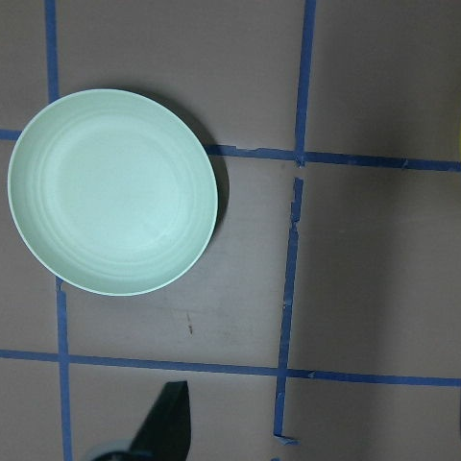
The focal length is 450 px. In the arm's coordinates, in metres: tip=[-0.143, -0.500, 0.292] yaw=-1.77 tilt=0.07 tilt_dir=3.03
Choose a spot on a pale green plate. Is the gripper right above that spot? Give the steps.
Pale green plate: at (113, 189)
Where the gripper would land: (299, 232)
Gap right in the image: about -0.188 m
Gap up in the image: about 0.050 m
Image right, in the arm's axes = (cos(yaw), sin(yaw)) = (cos(-1.77), sin(-1.77)) = (-0.198, -0.980)
Image up, in the arm's axes = (-sin(yaw), cos(yaw)) = (0.980, -0.198)
Move = gap right * image right + gap up * image up = -0.188 * (-0.198, -0.980) + 0.050 * (0.980, -0.198) = (0.086, 0.174) m
Goal = tip + move = (-0.143, -0.500) + (0.086, 0.174) = (-0.057, -0.326) m
Distance to move = sqrt(0.086^2 + 0.174^2) = 0.194 m
Lined up (within 0.02 m)? 0.194 >= 0.02, so no
